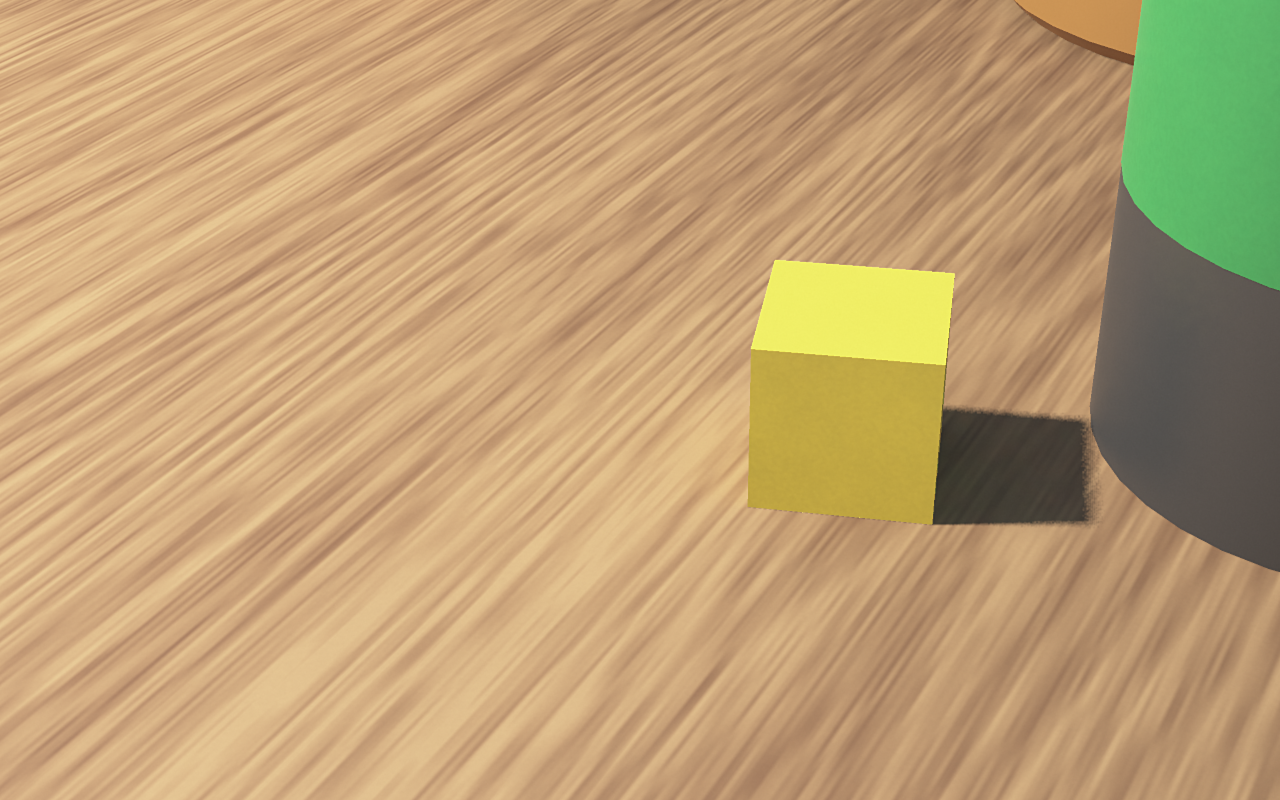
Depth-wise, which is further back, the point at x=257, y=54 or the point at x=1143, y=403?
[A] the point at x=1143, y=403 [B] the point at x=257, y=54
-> B
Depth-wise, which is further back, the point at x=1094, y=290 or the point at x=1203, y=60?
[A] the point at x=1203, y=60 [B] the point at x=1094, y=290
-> B
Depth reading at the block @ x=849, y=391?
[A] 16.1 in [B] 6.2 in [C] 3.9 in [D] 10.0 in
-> D
